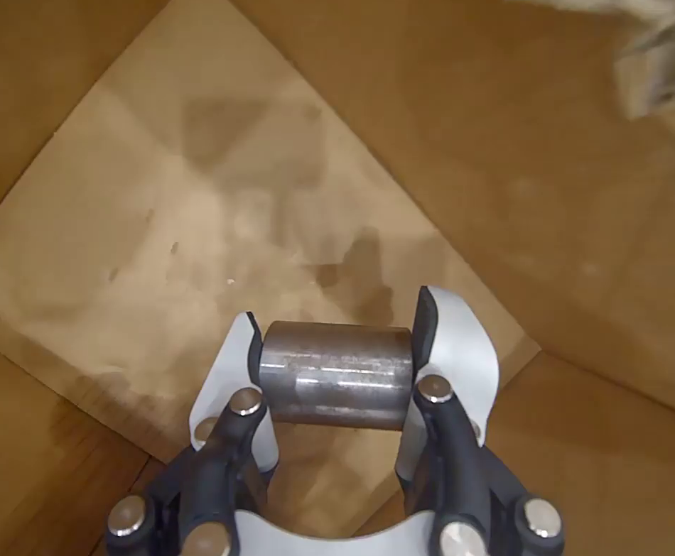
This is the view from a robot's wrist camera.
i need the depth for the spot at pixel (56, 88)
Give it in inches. 5.7 inches from the camera.
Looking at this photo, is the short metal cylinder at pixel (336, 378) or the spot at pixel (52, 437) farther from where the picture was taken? The spot at pixel (52, 437) is farther.
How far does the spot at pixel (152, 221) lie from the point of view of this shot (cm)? Close to 18.5 centimeters.
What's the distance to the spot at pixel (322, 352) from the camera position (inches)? Close to 4.3 inches.
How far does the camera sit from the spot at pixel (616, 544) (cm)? Its depth is about 12.1 centimeters.
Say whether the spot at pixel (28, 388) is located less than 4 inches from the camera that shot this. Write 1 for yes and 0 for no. 0
